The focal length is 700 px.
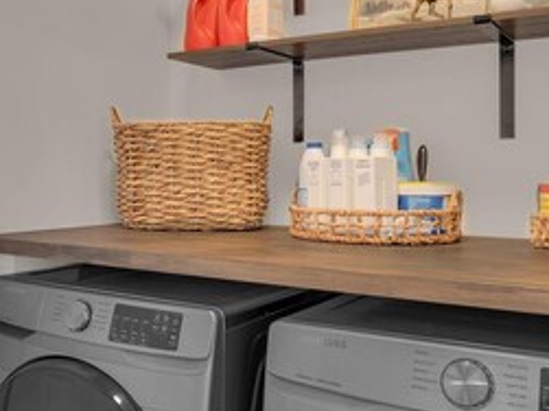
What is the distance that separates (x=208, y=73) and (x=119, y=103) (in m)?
0.33

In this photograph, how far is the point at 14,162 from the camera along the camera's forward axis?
1.76m

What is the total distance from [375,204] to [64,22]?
1.02 meters

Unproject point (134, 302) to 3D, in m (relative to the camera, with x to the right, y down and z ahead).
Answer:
(-0.29, 0.20, 1.40)

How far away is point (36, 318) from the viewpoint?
150cm

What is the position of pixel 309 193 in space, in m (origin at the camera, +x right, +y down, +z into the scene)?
(0.08, -0.03, 1.72)

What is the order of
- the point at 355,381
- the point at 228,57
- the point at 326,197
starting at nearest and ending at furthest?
the point at 355,381 < the point at 326,197 < the point at 228,57

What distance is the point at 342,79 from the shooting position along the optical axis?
2.07 m

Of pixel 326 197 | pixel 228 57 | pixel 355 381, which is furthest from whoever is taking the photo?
pixel 228 57

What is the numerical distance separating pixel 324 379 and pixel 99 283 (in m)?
0.65

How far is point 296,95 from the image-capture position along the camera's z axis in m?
2.12

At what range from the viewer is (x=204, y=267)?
136cm

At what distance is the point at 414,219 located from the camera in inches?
62.4

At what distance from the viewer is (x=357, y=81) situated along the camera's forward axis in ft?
6.72

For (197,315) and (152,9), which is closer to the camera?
(197,315)

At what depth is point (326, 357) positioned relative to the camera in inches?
47.5

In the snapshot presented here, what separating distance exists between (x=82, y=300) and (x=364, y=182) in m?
0.68

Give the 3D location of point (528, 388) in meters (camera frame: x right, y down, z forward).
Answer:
(0.35, 0.26, 1.06)

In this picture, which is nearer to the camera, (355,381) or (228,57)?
(355,381)

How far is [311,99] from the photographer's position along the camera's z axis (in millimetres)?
2116

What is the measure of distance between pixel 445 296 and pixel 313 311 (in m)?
0.31

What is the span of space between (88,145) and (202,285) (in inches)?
26.3

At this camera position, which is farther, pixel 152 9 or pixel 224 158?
pixel 152 9
